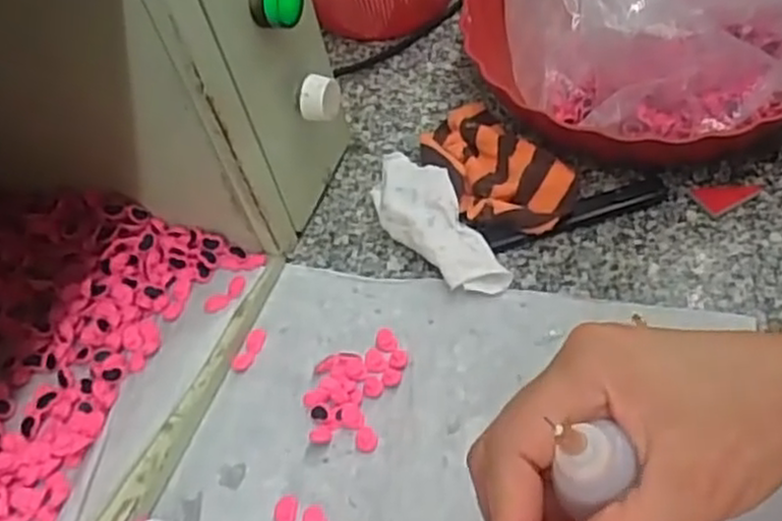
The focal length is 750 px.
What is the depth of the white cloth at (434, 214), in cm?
43.6
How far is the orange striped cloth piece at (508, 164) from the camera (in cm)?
46.0
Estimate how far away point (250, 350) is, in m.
0.391
